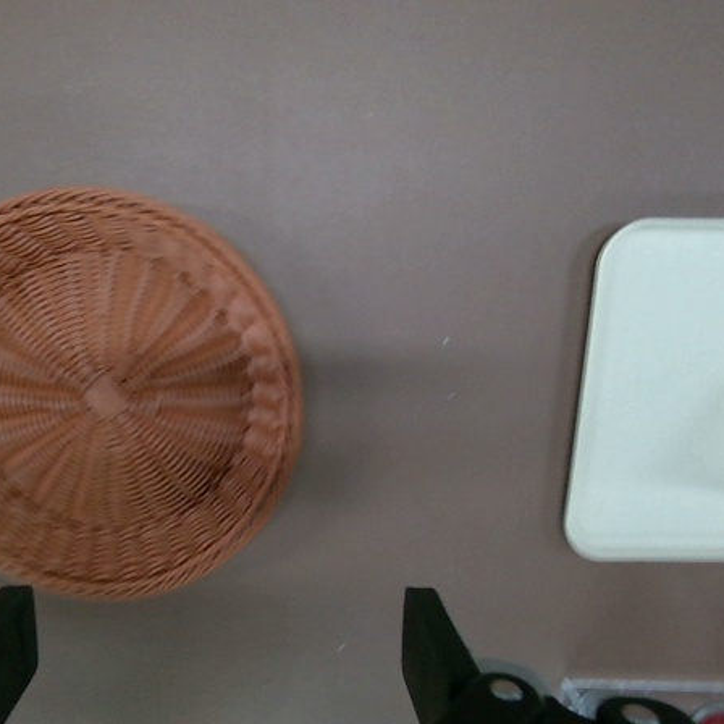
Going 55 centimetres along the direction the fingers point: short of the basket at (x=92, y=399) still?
no

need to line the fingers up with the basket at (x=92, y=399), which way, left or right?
Left, I think.

